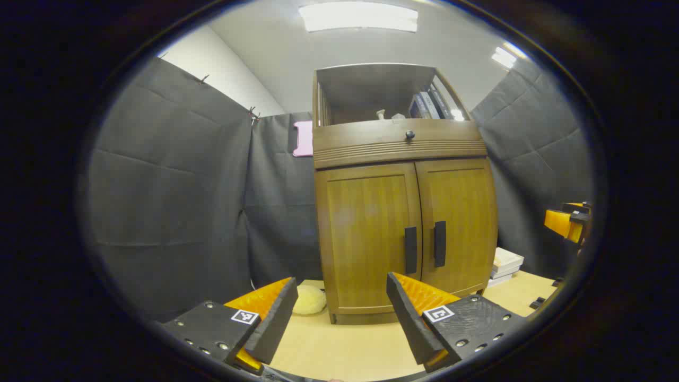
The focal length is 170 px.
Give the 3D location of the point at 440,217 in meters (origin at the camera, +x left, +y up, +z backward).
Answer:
(-0.241, -0.064, -0.347)

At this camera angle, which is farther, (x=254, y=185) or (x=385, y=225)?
(x=254, y=185)

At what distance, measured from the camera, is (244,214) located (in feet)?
2.895

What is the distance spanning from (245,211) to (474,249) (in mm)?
1064

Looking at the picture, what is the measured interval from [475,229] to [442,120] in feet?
1.129

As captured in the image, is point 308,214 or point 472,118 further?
point 308,214

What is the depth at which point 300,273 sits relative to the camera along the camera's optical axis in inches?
34.25

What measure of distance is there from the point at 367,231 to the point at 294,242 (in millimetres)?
644

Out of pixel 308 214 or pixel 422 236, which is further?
pixel 308 214

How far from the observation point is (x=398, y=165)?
371 millimetres

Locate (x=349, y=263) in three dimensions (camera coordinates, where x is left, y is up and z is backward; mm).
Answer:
(-24, -181, -357)

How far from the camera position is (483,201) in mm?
317

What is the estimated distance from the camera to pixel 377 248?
355 mm

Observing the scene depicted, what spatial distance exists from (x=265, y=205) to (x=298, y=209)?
0.198 metres

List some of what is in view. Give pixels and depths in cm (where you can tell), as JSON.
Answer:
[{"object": "dark vertical handle", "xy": [410, 249], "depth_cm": 33.1}, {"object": "dark knob", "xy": [410, 135], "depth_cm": 36.0}, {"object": "table", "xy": [340, 345]}, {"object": "brown wooden shoe cabinet", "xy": [403, 175], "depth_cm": 36.8}]

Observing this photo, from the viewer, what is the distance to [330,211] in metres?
0.375

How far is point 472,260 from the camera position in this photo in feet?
0.999

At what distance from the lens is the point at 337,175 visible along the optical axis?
0.383m
